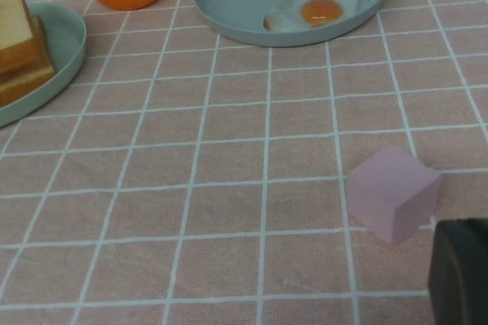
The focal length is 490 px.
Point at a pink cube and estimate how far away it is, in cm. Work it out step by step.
Position in the image: (392, 185)
Edge pixels: (355, 168), (429, 219)
Apparent size = sqrt((429 - 355)**2 + (219 - 168)**2) = 90 px
True size ~ 5.1 cm
Depth = focal length * true size / apparent size = 490 * 5.1 / 90 = 27.8 cm
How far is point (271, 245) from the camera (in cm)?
27.9
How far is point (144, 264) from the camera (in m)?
0.279
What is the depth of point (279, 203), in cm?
30.0
